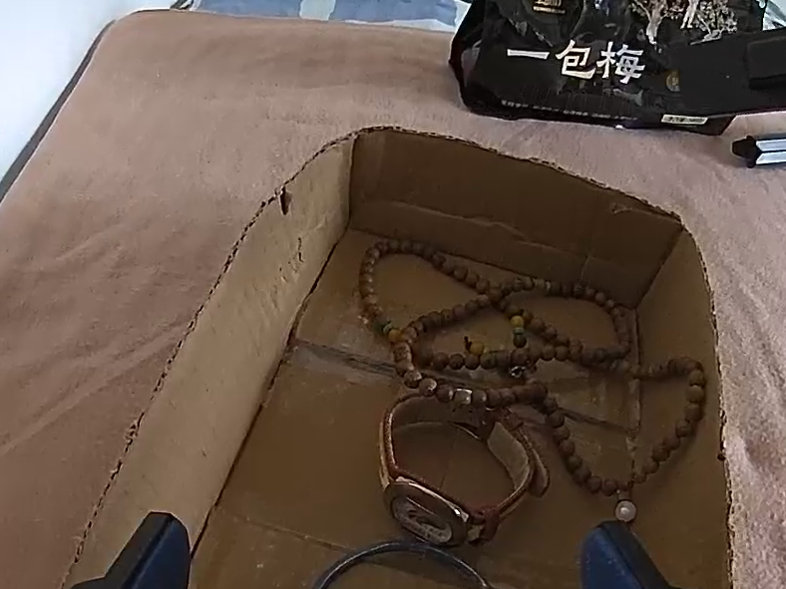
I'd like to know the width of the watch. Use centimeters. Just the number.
6.0

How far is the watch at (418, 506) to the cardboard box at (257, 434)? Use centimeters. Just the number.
7.1

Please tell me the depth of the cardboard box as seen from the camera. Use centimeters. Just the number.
23.6

